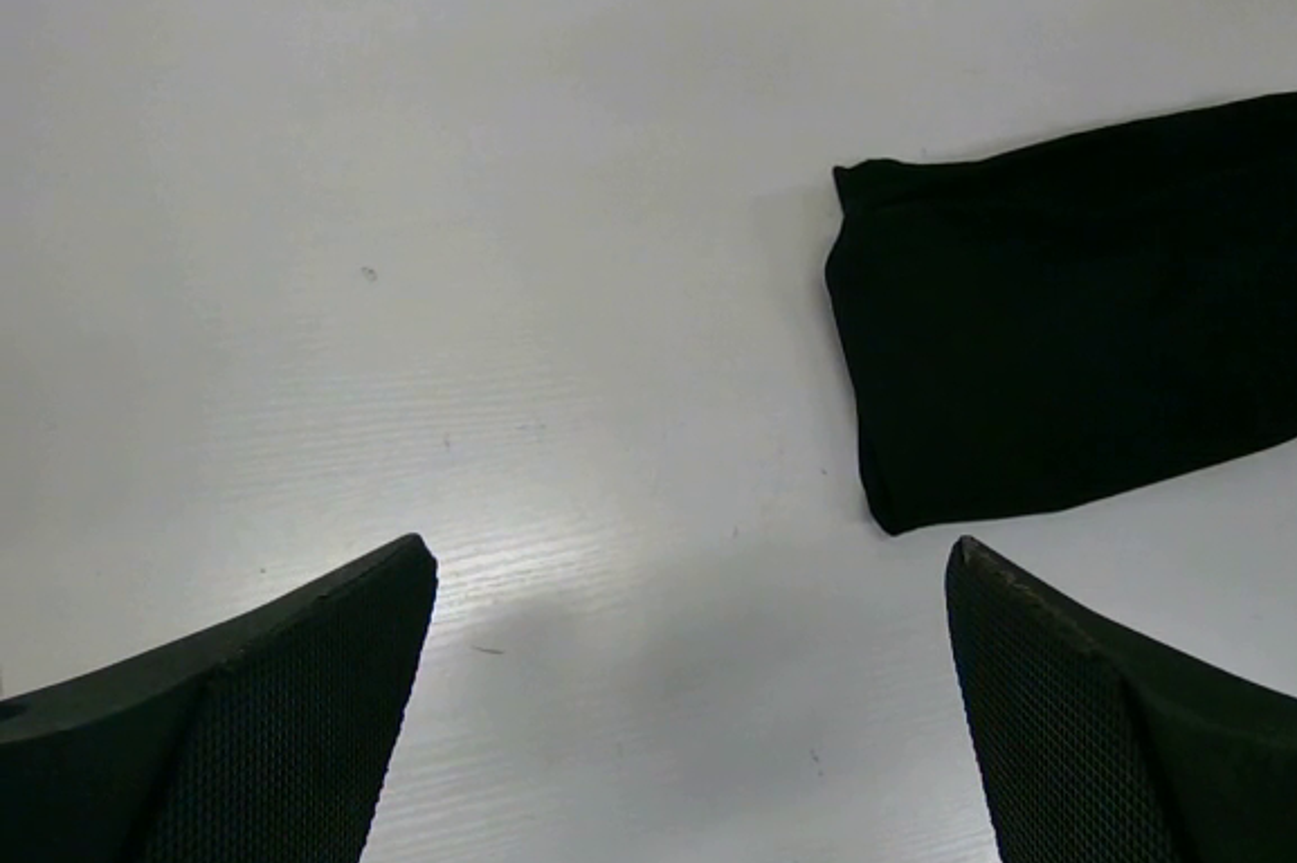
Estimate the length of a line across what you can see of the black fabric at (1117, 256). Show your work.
Real span: about 18.0 cm
Edges: (1097, 131), (1153, 480)
Span in the image = sqrt((1153 - 1097)^2 + (480 - 131)^2) = 353 px
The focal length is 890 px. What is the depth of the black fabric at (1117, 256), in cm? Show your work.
Depth = focal length * real span / span in the image = 890 * 18.0 / 353 = 45.4 cm
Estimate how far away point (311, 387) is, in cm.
36.6
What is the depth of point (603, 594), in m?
0.375
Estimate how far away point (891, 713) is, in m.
0.390
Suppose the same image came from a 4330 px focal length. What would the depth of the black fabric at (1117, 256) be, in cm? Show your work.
Depth = focal length * real span / span in the image = 4330 * 18.0 / 353 = 220.8 cm
